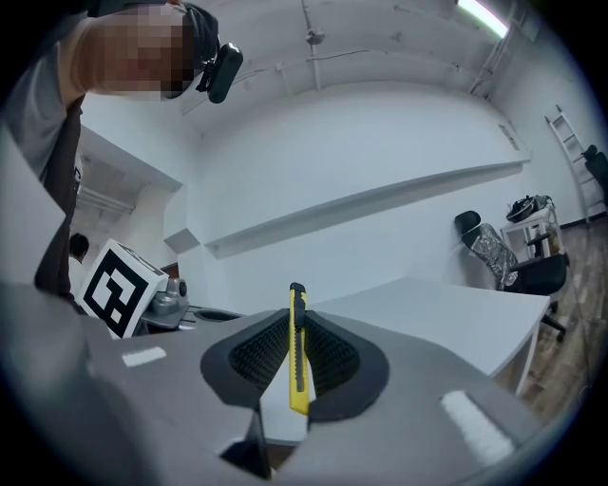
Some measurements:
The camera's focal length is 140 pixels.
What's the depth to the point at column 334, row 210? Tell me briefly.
The z-distance from the camera to the point at column 334, row 210 is 1.22 meters.
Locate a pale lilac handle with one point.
I can't tell, because I don't see any pale lilac handle.
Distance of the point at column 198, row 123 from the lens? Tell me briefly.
Along the camera's viewing axis, the point at column 198, row 123 is 1.35 meters out.
